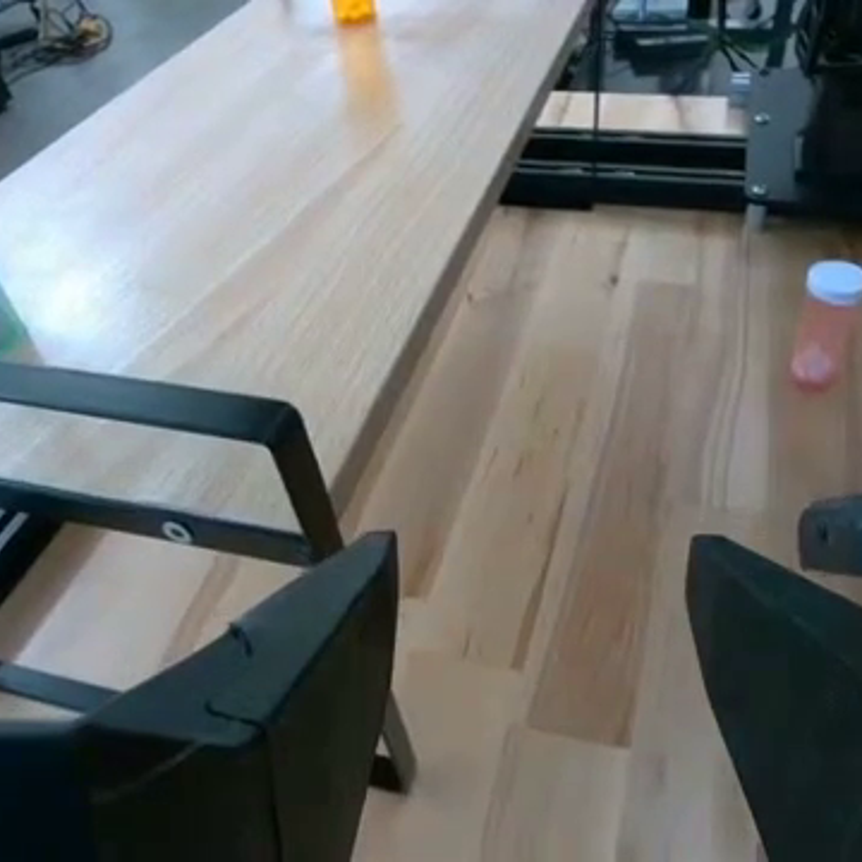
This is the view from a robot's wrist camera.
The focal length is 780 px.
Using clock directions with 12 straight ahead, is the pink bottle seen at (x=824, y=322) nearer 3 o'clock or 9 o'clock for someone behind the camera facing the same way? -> 3 o'clock
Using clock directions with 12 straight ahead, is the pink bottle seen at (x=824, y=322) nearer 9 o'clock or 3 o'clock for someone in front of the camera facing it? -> 9 o'clock
